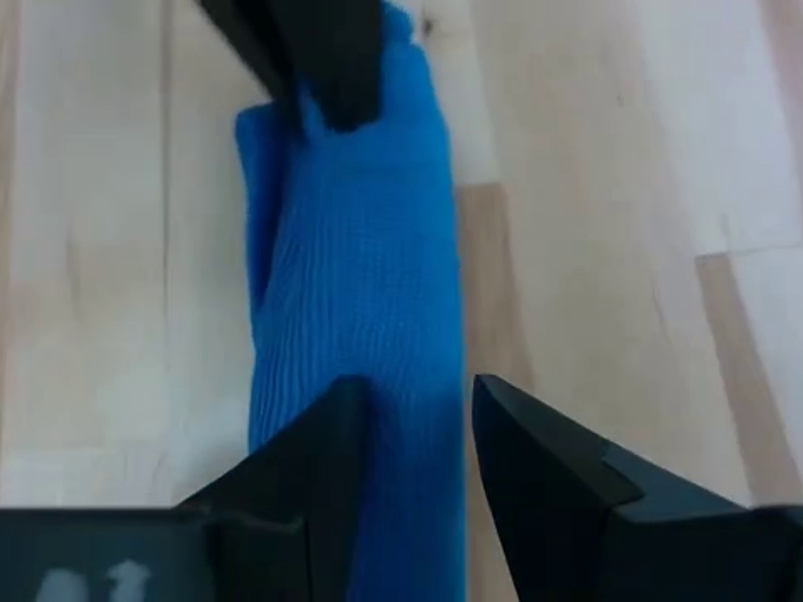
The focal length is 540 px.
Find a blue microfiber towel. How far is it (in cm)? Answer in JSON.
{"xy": [352, 249], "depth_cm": 11.9}
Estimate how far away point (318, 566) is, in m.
0.06
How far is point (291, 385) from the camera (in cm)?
11.2
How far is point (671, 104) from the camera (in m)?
0.14
